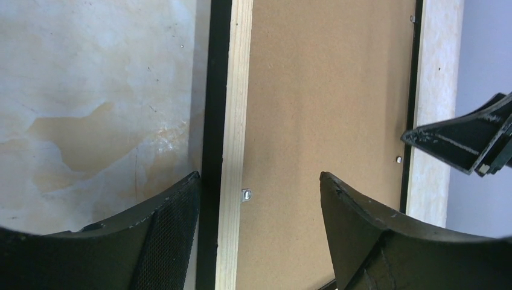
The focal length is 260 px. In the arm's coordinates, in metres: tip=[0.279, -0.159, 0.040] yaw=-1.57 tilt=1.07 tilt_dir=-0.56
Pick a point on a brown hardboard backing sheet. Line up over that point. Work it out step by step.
Brown hardboard backing sheet: at (329, 70)
Where the gripper would land: (242, 175)
Error right in the image ≈ 0.107 m
Error up in the image ≈ 0.084 m
Image right, in the arm's axes = (cos(yaw), sin(yaw)) = (cos(-1.57), sin(-1.57)) = (0.001, -1.000)
Image up, in the arm's axes = (-sin(yaw), cos(yaw)) = (1.000, 0.001)
Move = error right × image right + error up × image up = 0.107 × (0.001, -1.000) + 0.084 × (1.000, 0.001) = (0.084, -0.107) m
Goal = tip + move = (0.279, -0.159) + (0.084, -0.107) = (0.363, -0.266) m
Length of the move = √(0.084² + (-0.107)²) = 0.136 m
Lined up before the move (within 0.02 m)? 0.136 ≥ 0.02, so no
